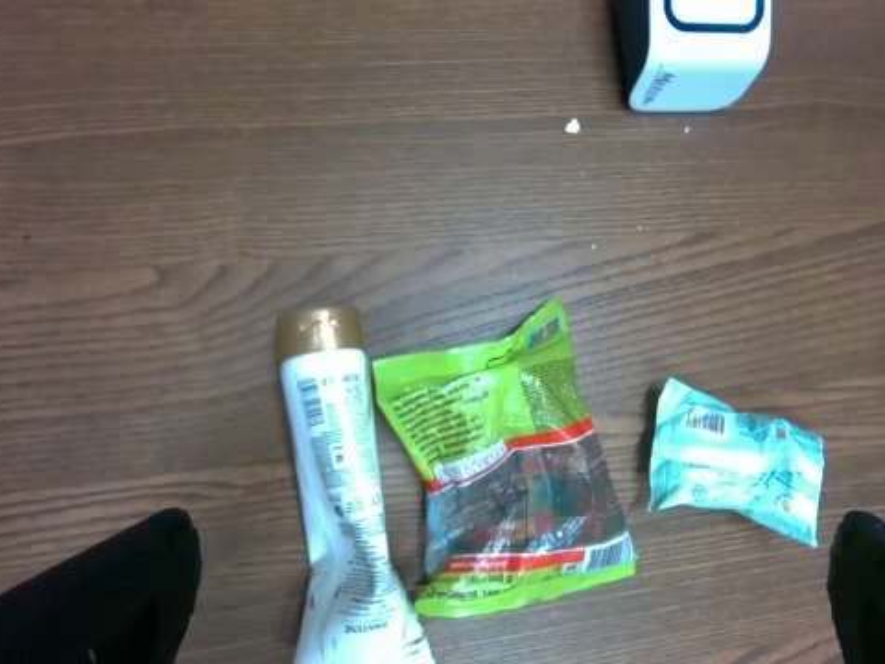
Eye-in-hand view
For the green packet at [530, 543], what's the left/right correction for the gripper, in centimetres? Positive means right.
+1.4
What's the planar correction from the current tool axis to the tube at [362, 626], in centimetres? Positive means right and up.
(-7.3, -19.6)
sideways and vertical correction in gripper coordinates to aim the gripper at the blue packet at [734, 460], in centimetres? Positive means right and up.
(+14.0, -15.9)
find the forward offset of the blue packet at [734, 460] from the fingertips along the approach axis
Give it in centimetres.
22.5
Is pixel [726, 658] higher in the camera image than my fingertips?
no
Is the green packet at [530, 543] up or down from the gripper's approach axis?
down
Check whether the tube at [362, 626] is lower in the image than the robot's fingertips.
yes
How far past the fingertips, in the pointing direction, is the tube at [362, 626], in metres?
0.137
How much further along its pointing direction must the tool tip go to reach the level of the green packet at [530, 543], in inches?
7.2
